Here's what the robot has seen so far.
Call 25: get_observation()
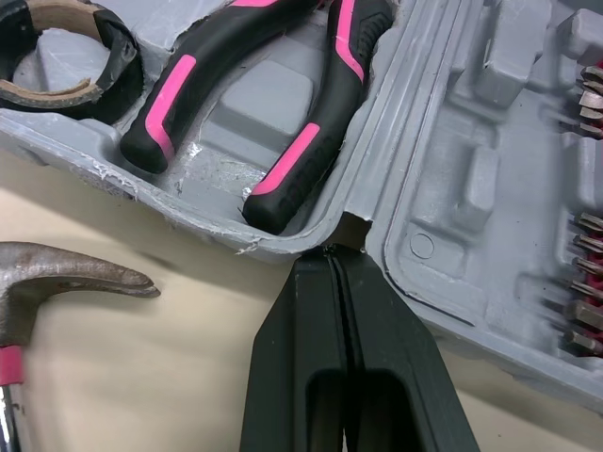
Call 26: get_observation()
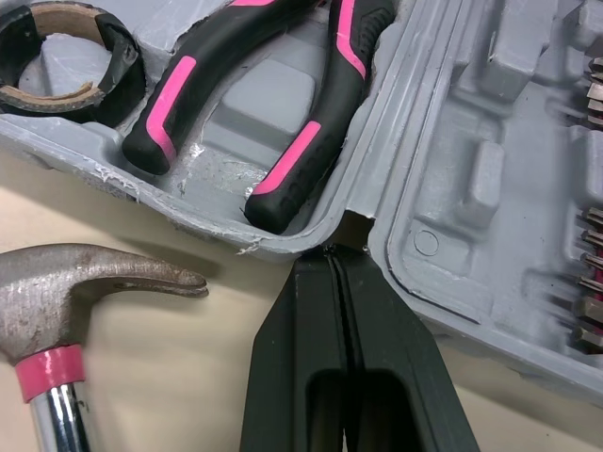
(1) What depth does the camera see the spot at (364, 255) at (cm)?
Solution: Approx. 8.4 cm.
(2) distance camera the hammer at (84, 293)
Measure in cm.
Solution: Approx. 9.3 cm.
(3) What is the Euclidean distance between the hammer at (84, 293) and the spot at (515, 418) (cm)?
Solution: Approx. 11.7 cm.
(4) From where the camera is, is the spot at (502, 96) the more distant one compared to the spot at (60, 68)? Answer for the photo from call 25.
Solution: Yes.
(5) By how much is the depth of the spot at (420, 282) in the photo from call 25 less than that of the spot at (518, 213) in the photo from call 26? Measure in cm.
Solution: 2.5 cm.
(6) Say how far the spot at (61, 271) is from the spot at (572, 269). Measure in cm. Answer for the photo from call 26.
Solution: Approx. 13.9 cm.
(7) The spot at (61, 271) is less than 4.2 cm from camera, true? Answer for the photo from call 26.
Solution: No.
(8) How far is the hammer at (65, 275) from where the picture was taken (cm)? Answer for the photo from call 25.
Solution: Approx. 9.0 cm.
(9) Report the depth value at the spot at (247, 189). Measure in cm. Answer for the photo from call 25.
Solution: Approx. 10.5 cm.
